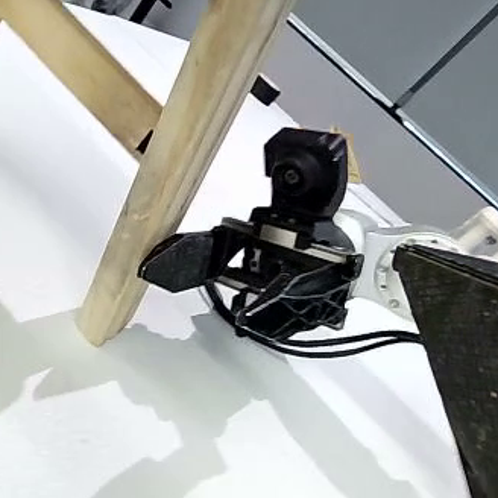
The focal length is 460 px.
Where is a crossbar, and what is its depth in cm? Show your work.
Pixel: (70, 46)
Edges: (52, 74), (91, 35)
Span in the image = sqrt((91 - 52)^2 + (74 - 35)^2) = 55 px
Physical span ≈ 2.9 cm
Depth = focal length * physical span / span in the image = 460 * 2.9 / 55 = 24.3 cm
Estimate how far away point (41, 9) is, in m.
0.243
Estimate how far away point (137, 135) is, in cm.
23.5
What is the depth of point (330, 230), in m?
0.298
